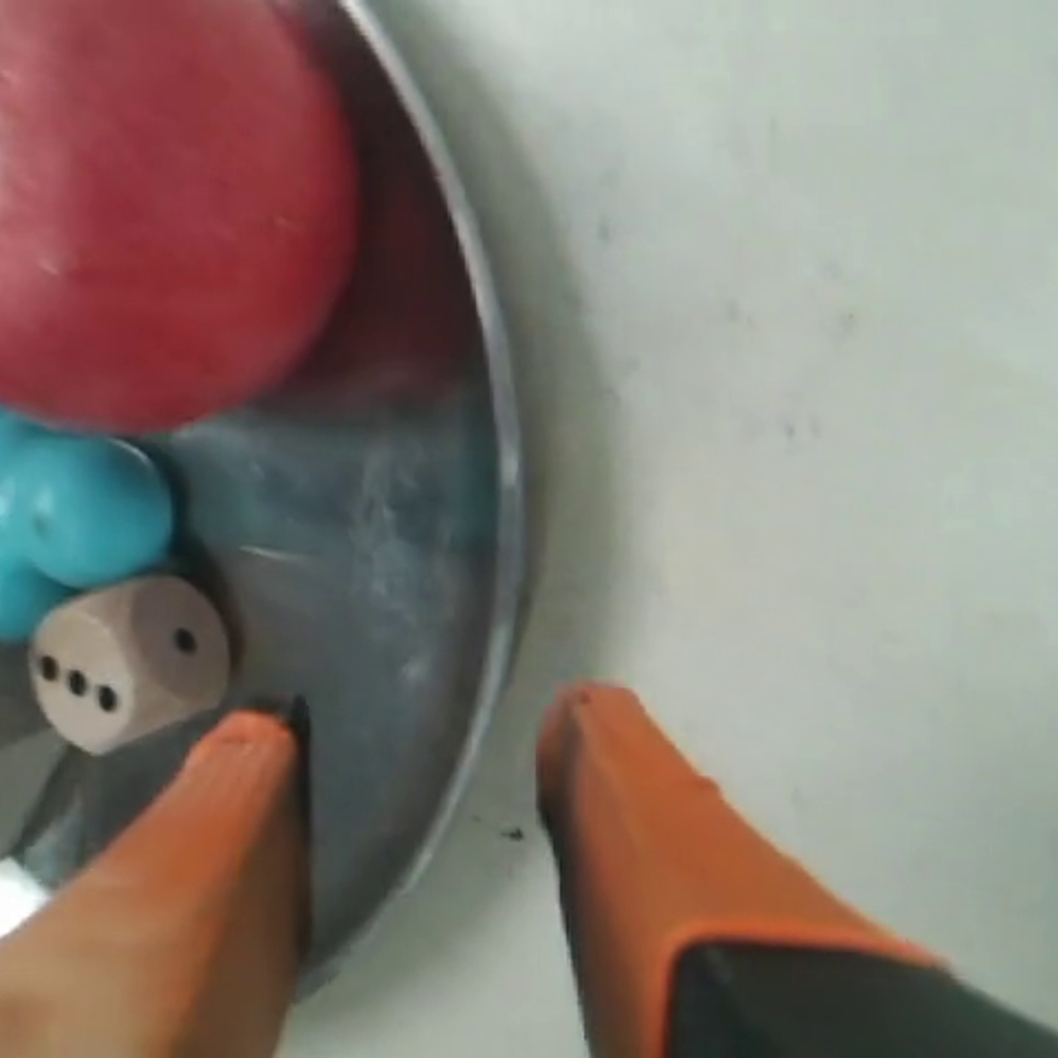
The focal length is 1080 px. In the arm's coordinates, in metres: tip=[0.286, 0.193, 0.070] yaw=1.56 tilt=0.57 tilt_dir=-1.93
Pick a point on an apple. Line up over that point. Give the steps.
Apple: at (91, 197)
Where the gripper would land: (676, 606)
Offset right in the picture ≈ -0.059 m
Offset up in the picture ≈ 0.063 m
Picture right, in the arm's axes = (cos(yaw), sin(yaw)) = (cos(1.56), sin(1.56)) = (0.011, 1.000)
Picture up, in the arm's axes = (-sin(yaw), cos(yaw)) = (-1.000, 0.011)
Move = offset right * picture right + offset up * picture up = -0.059 * (0.011, 1.000) + 0.063 * (-1.000, 0.011) = (-0.064, -0.058) m
Goal = tip + move = (0.286, 0.193) + (-0.064, -0.058) = (0.222, 0.135) m
Length of the move = sqrt((-0.064)^2 + (-0.058)^2) = 0.086 m
Lined up before moving (within 0.02 m)? 0.086 >= 0.02, so no
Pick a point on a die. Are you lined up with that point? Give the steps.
Die: at (131, 660)
Where the gripper would land: (676, 606)
Offset right in the picture ≈ -0.090 m
Offset up in the picture ≈ -0.016 m
Picture right, in the arm's axes = (cos(yaw), sin(yaw)) = (cos(1.56), sin(1.56)) = (0.011, 1.000)
Picture up, in the arm's axes = (-sin(yaw), cos(yaw)) = (-1.000, 0.011)
Move = offset right * picture right + offset up * picture up = -0.090 * (0.011, 1.000) + (-0.016) * (-1.000, 0.011) = (0.015, -0.090) m
Goal = tip + move = (0.286, 0.193) + (0.015, -0.090) = (0.301, 0.103) m
Length of the move = sqrt(0.015^2 + (-0.090)^2) = 0.091 m
Lined up (within 0.02 m)? 0.091 >= 0.02, so no
